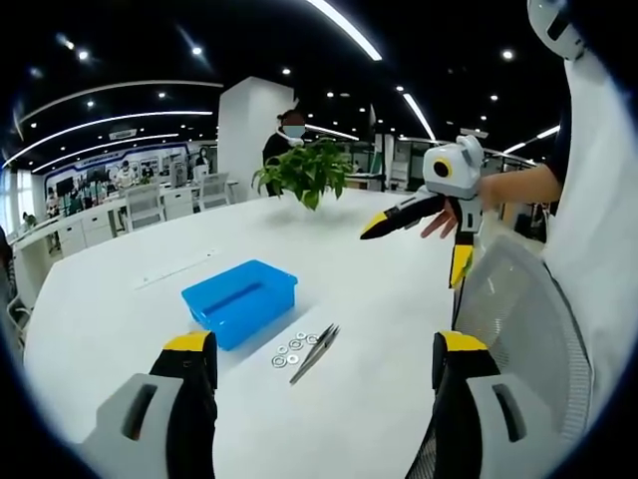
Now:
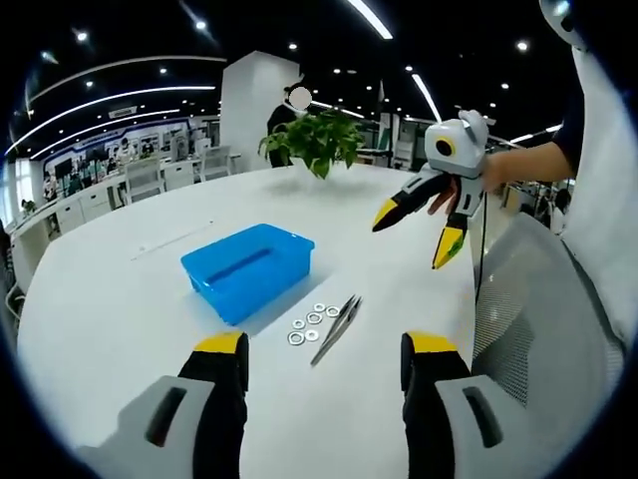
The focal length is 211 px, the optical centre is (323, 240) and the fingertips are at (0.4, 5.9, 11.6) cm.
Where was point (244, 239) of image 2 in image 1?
[237, 275]
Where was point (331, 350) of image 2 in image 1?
[309, 371]
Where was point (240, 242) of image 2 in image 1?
[234, 277]
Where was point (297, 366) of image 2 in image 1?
[279, 386]
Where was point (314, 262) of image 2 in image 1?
[298, 296]
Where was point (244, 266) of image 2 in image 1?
[237, 299]
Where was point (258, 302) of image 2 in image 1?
[248, 331]
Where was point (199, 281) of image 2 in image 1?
[198, 313]
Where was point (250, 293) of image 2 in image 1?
[240, 324]
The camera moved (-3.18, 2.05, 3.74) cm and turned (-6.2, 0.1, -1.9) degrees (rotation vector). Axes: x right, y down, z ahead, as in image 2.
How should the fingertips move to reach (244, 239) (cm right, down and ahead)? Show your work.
Match in image 1: (237, 275)
Lens distortion: too large to triangulate
Depth by eye ~ 33.3 cm
Right of the camera ~ -13.1 cm
Down from the camera ~ -0.1 cm
Offset = (right, down, depth) - fingertips = (-13.1, -0.1, 33.3) - (0.4, 5.9, 11.6) = (-13.5, -6.0, 21.7) cm
Would the fingertips close on that exact spot? no
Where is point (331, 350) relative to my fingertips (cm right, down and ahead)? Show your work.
Match in image 1: (309, 371)
Lens distortion: too large to triangulate
Depth by eye ~ 20.2 cm
Right of the camera ~ 0.8 cm
Down from the camera ~ 11.7 cm
Offset = (right, down, depth) - fingertips = (0.8, 11.7, 20.2) - (0.4, 5.9, 11.6) = (0.4, 5.8, 8.6) cm
Would the fingertips close on that exact spot? no
